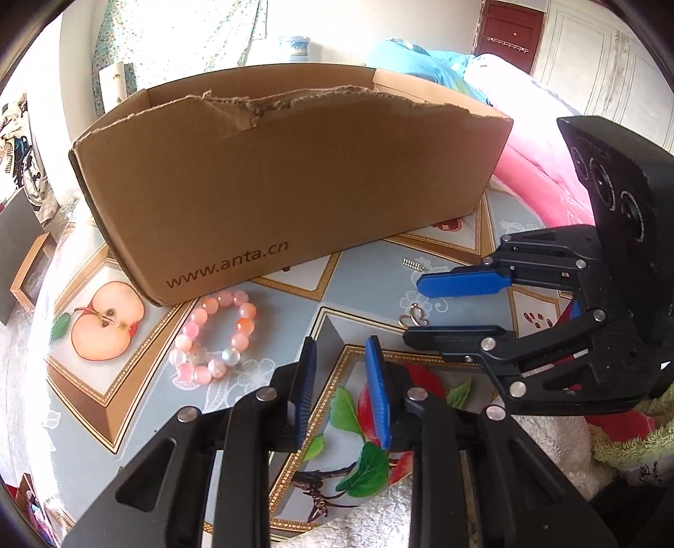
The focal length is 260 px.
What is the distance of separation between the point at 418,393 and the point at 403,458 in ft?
0.19

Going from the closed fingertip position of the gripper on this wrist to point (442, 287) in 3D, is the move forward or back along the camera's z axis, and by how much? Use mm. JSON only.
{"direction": "forward", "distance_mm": 26}

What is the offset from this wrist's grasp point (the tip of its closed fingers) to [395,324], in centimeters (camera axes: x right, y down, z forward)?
(3.5, -1.1, 2.1)

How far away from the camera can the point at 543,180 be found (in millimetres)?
304

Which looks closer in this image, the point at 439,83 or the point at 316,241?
the point at 316,241

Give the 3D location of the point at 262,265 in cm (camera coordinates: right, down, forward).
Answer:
(-4.6, -1.1, 15.5)

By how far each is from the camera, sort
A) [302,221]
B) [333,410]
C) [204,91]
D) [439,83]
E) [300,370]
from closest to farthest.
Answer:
[300,370], [333,410], [302,221], [204,91], [439,83]

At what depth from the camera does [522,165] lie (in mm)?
324

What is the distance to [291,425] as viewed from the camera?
69 mm

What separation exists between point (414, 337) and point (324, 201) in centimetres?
9.0

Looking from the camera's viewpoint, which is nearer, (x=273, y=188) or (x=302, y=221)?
(x=273, y=188)

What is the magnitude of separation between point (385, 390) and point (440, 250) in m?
0.15

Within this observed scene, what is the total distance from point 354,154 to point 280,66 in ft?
0.73

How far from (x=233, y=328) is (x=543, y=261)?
0.18m

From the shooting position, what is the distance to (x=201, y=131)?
0.08m

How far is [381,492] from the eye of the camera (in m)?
0.09

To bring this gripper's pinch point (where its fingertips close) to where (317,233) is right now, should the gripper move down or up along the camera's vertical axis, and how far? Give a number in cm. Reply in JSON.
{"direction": "up", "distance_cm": 6.6}

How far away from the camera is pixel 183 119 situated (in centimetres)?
6.9

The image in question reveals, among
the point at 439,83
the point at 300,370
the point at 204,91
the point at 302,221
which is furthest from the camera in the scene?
the point at 439,83

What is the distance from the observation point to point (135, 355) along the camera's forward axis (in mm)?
115

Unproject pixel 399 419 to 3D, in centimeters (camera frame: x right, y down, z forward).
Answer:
(1.9, 4.3, 7.2)

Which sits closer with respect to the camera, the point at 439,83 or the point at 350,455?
the point at 350,455

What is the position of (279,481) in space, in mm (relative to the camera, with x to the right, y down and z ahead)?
(-26, 90, 91)

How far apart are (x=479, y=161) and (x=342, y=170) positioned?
0.439 ft

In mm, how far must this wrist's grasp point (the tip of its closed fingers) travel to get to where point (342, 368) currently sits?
10

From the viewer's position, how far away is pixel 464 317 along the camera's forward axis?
0.526 feet

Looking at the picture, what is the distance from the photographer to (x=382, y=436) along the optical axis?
73mm
